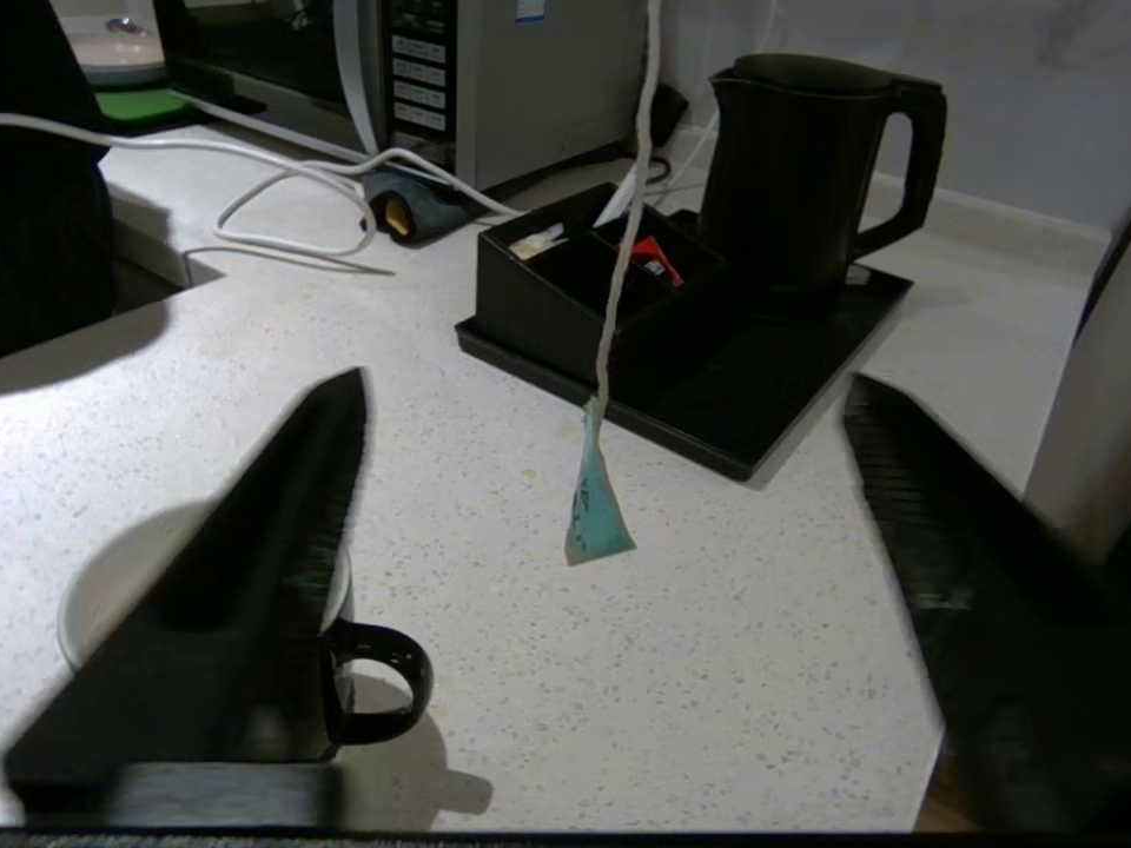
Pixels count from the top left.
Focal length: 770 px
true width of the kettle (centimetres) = 17.7
